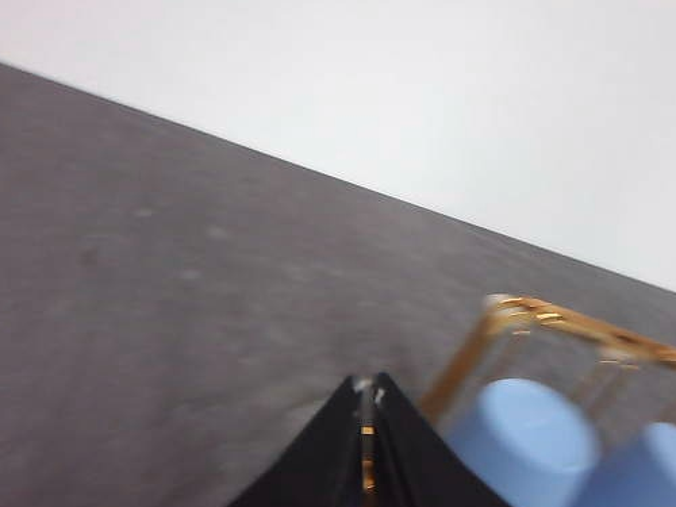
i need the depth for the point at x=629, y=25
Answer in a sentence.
The distance from the camera to the point at x=629, y=25 is 28 inches.

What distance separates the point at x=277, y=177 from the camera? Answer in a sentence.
From the look of it, the point at x=277, y=177 is 28 inches from the camera.

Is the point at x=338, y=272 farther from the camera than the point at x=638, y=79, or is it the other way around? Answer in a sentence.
Of the point at x=338, y=272 and the point at x=638, y=79, the more distant from the viewpoint is the point at x=638, y=79.

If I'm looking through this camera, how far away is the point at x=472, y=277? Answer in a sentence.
The camera is separated from the point at x=472, y=277 by 28 inches.

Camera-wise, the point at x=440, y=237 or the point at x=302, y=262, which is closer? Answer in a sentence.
Of the point at x=440, y=237 and the point at x=302, y=262, the shallower in depth is the point at x=302, y=262.

